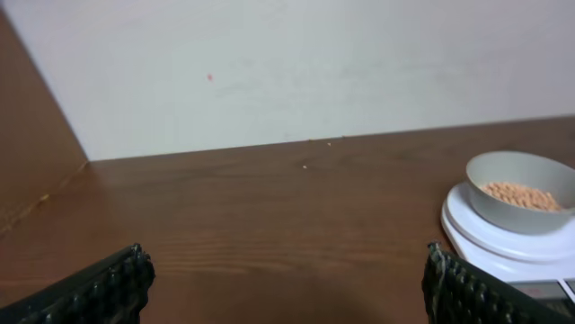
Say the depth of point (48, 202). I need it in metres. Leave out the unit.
0.561

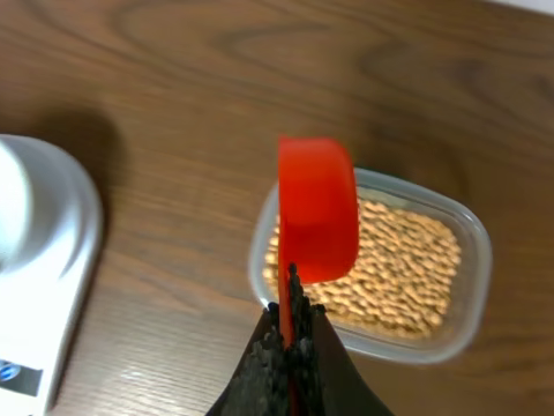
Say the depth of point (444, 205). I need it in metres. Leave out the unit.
0.260

